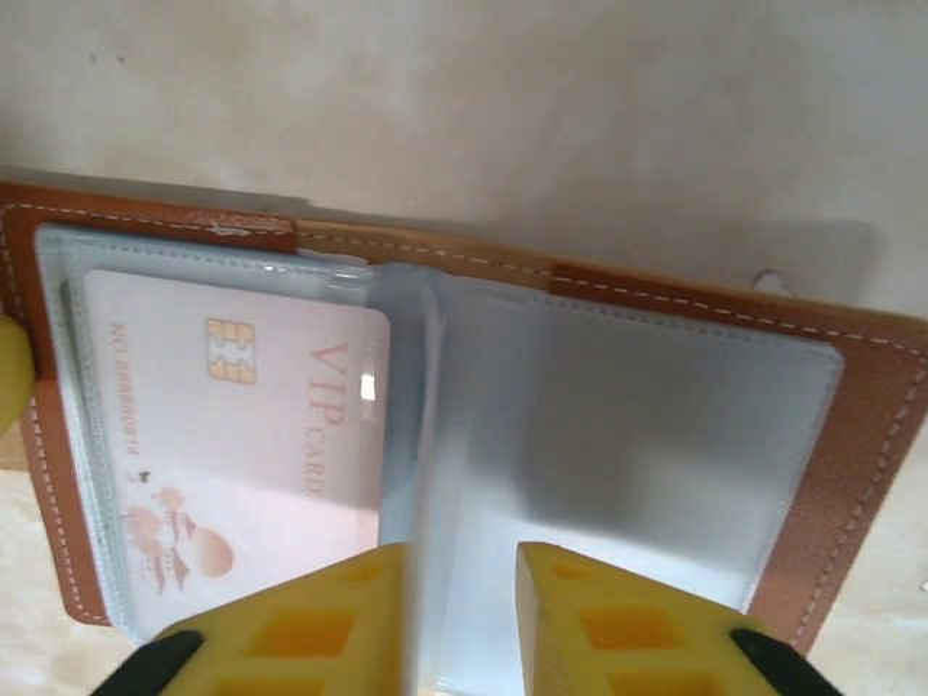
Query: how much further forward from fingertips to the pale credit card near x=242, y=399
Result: ~0.7 in
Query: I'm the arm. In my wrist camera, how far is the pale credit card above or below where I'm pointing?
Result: up 0.9 in
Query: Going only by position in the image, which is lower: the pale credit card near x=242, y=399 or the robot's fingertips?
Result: the robot's fingertips
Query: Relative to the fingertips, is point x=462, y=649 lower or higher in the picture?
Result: lower
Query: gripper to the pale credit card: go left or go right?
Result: left
